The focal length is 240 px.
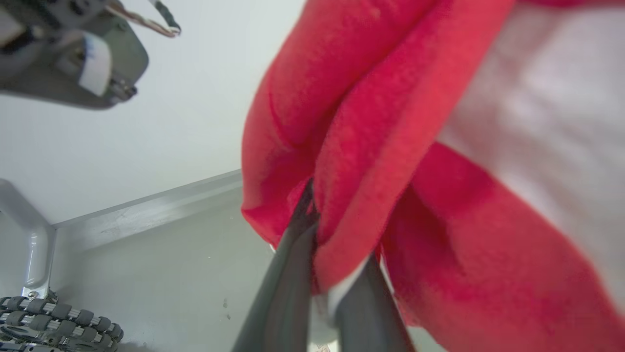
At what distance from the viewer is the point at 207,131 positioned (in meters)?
0.613

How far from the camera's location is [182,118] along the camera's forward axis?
0.559 meters
